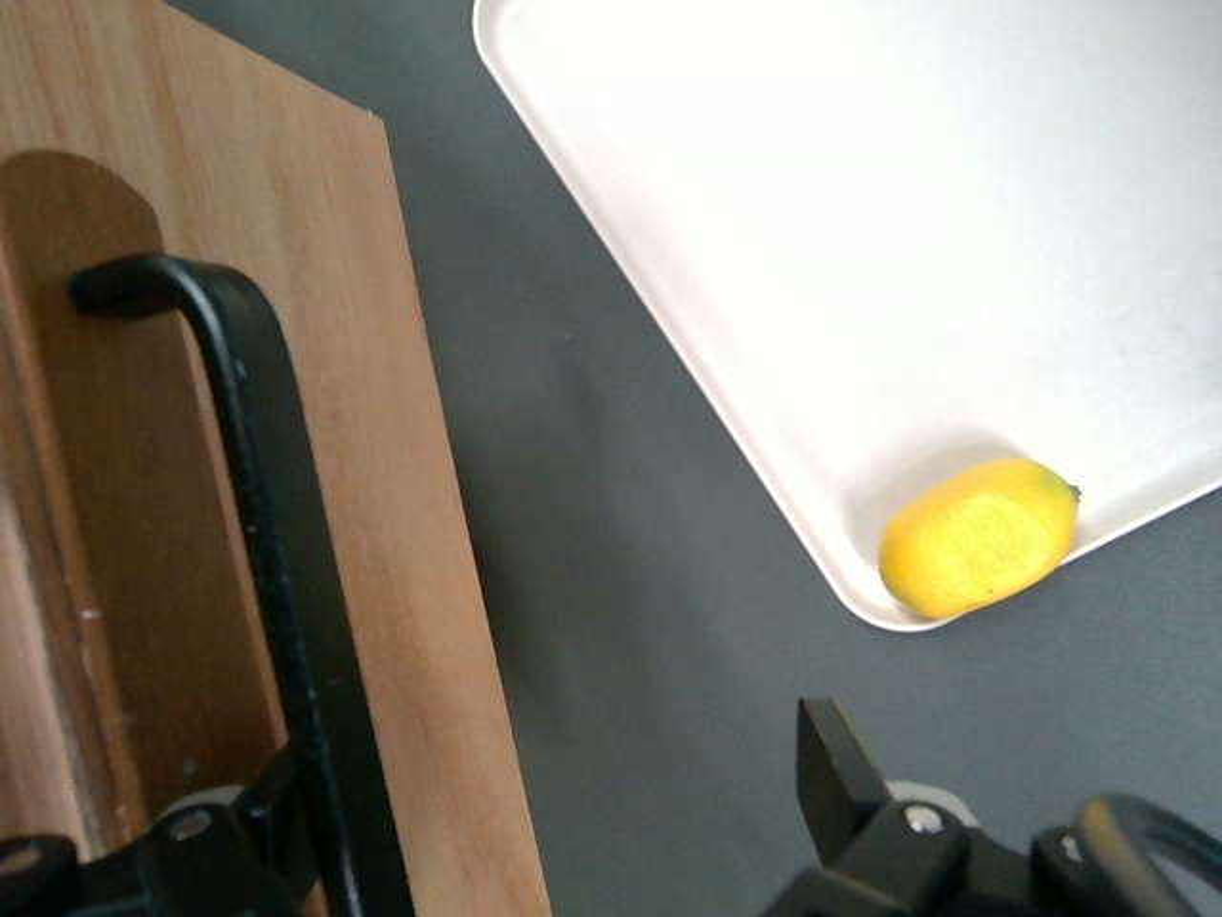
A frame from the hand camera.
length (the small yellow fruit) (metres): 0.08
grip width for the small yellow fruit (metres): 0.05
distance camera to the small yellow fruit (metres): 0.29
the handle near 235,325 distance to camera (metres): 0.11
